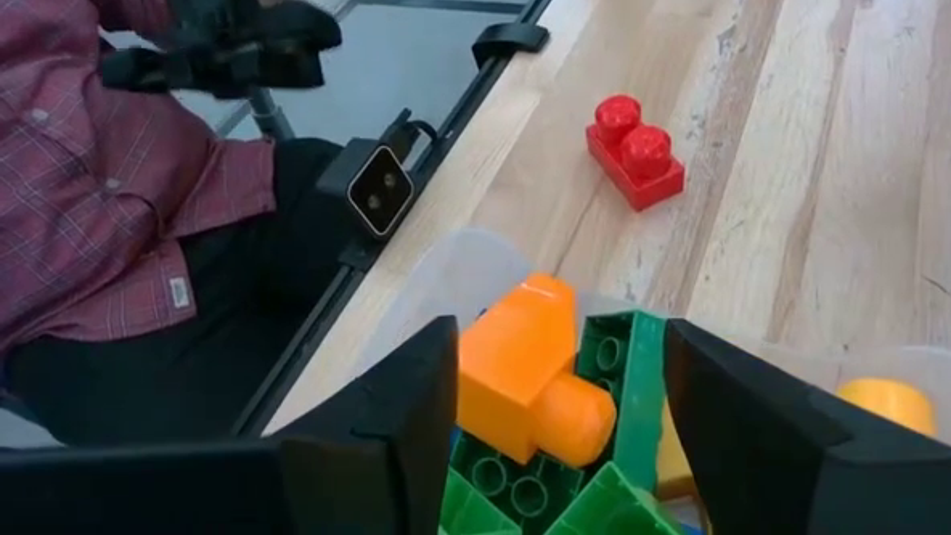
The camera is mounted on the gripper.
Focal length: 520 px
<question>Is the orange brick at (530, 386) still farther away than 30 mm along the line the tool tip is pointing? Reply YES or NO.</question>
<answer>YES.</answer>
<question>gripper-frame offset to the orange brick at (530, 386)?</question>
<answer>6 mm left / 44 mm down / 45 mm forward.</answer>
